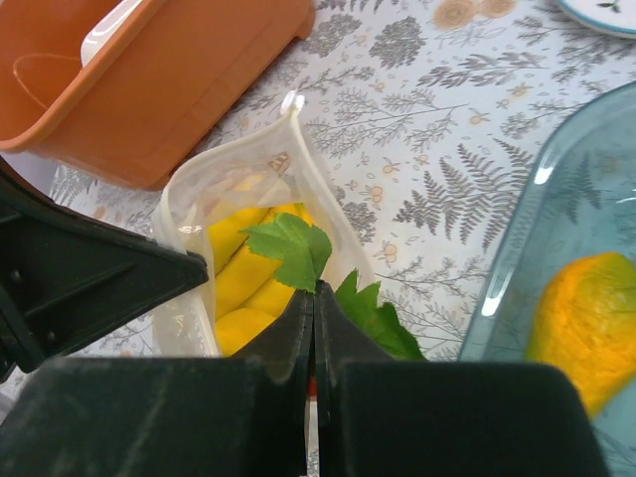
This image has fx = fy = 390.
Prompt: What's farther from the viewpoint: the spot at (x=21, y=238) or the spot at (x=402, y=80)?
Response: The spot at (x=402, y=80).

Prompt: Depth to the spot at (x=206, y=29), please. (in metres)
Response: 0.378 m.

Prompt: Is the distance from the camera to the spot at (x=83, y=83) greater than the distance to the spot at (x=123, y=128)? True or false?
Response: False.

Prompt: When you look at this photo, can you tell me which of the two, the spot at (x=27, y=403) or the spot at (x=96, y=194), is positioned farther away from the camera that took it?
Response: The spot at (x=96, y=194).

Prompt: Straight-line distance, the spot at (x=27, y=403) to the spot at (x=206, y=29)? (in metres)
Response: 0.419 m.

Prompt: how far is the spot at (x=123, y=128) from the spot at (x=402, y=80) in real life
(in metres)
Response: 0.290 m.

